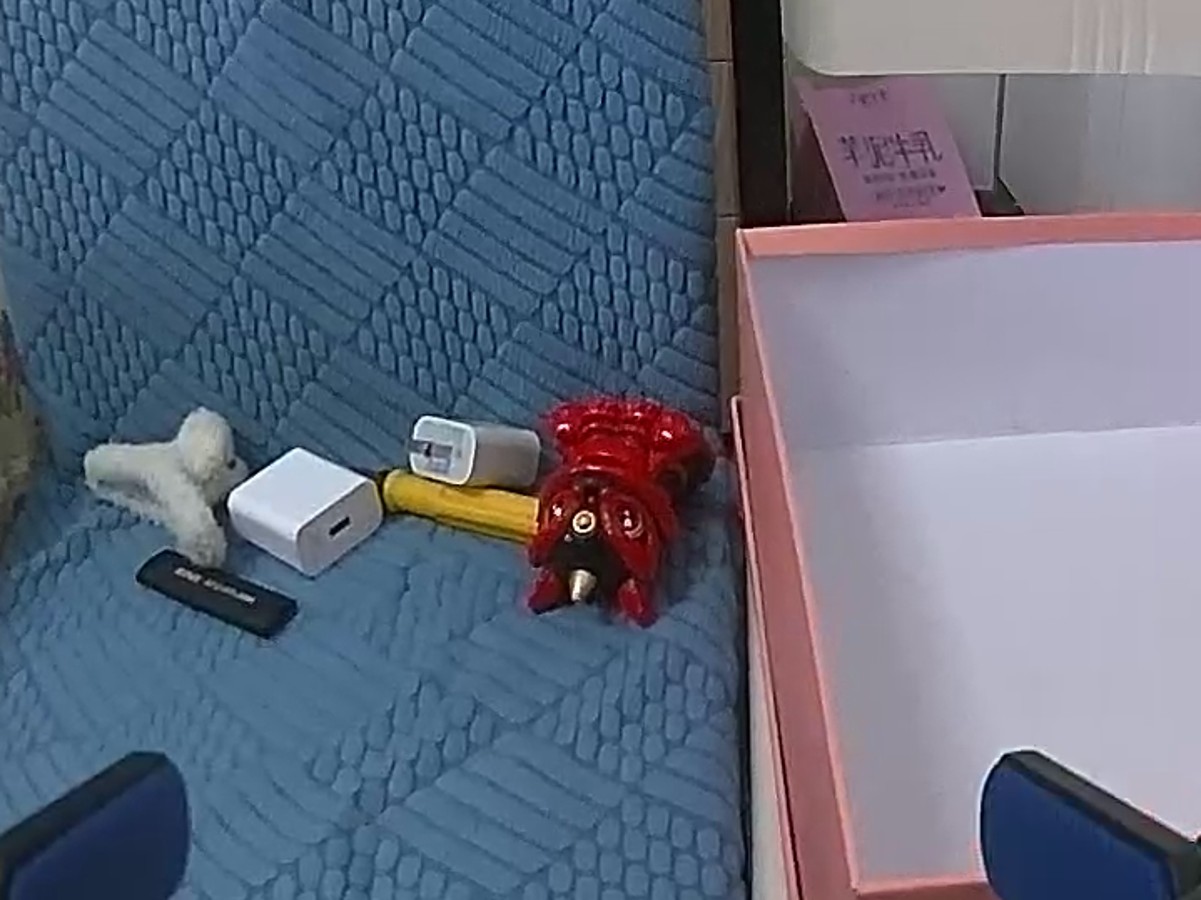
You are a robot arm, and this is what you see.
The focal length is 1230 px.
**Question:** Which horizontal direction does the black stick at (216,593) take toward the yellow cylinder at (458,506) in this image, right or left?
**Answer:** right

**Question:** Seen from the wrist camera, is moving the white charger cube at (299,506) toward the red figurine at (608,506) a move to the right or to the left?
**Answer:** right

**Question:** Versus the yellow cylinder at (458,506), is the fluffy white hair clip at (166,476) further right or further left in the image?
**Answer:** left

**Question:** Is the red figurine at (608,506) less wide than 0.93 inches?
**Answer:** No

